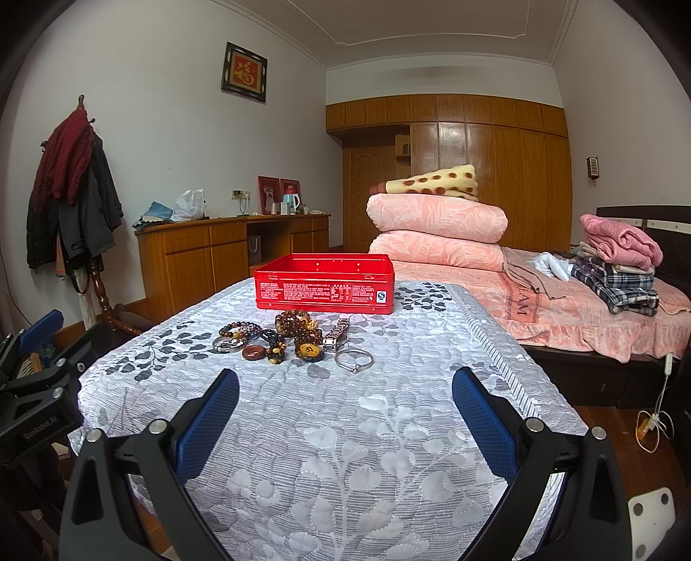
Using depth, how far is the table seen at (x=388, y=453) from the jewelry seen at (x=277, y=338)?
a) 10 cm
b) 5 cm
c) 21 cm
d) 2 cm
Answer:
c) 21 cm
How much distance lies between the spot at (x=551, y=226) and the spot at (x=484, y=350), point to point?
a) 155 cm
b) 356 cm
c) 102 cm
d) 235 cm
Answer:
b) 356 cm
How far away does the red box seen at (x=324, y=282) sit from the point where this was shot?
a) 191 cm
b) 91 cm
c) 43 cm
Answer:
c) 43 cm
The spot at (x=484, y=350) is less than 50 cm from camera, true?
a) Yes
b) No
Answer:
a) Yes
